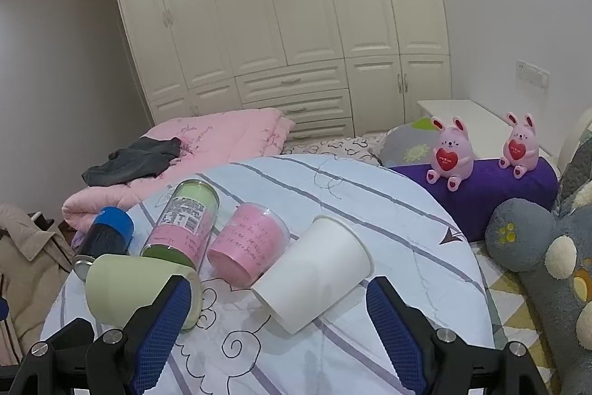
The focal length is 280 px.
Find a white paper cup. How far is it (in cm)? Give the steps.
Position in the image: (314, 280)
Edges: (267, 307), (357, 235)
Size in pixels = sqrt((357 - 267)**2 + (307 - 235)**2) = 115 px
True size ~ 8.9 cm
Depth = focal length * true size / size in pixels = 280 * 8.9 / 115 = 21.7 cm
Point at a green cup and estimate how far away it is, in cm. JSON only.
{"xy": [129, 294], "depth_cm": 21.3}
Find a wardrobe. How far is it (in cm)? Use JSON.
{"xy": [282, 15], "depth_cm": 153.4}
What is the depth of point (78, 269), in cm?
28.8
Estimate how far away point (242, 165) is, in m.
0.514
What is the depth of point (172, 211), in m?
0.304
